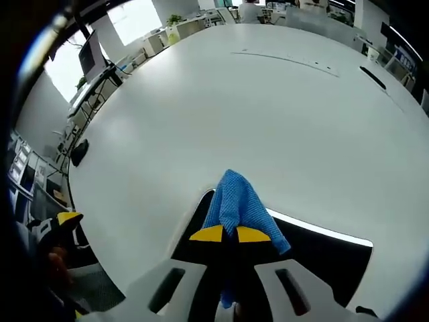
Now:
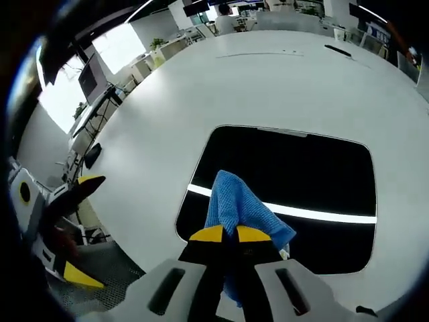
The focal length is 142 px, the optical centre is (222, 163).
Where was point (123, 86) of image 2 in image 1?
[132, 58]
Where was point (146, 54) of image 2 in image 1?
[161, 29]
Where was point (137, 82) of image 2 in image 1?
[147, 56]
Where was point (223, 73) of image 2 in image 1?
[235, 81]
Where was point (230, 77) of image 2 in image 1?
[244, 92]
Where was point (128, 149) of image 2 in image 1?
[109, 166]
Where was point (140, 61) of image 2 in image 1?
[154, 35]
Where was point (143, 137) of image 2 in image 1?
[125, 157]
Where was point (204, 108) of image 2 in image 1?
[198, 141]
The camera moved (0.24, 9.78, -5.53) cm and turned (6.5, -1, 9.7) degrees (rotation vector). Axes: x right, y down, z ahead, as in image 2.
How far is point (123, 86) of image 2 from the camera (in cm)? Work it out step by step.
Match in image 1: (132, 58)
Lens distortion: too large to triangulate
Depth by eye ≈ 311.9 cm
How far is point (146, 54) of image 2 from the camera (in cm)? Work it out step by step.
Match in image 1: (161, 29)
Lens distortion: too large to triangulate
Depth by eye ≈ 289.4 cm
